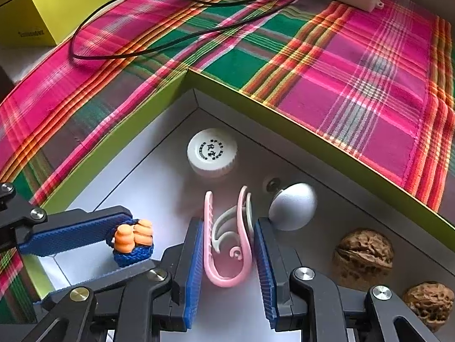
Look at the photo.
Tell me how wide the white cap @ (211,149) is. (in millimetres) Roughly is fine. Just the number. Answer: 26
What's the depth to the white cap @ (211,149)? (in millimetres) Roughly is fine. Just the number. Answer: 134
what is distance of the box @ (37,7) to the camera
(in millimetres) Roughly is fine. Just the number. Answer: 215
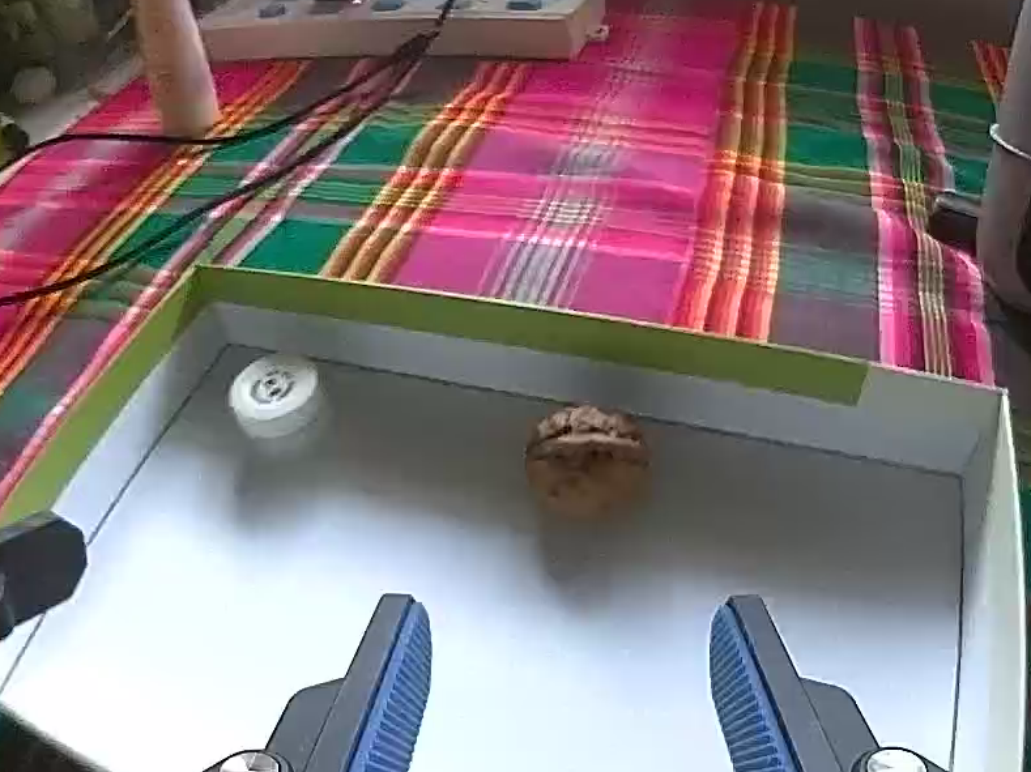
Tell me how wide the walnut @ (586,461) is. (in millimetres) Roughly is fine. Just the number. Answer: 30
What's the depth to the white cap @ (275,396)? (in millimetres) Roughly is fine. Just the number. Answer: 215
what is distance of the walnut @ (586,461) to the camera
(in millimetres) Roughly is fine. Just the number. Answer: 191
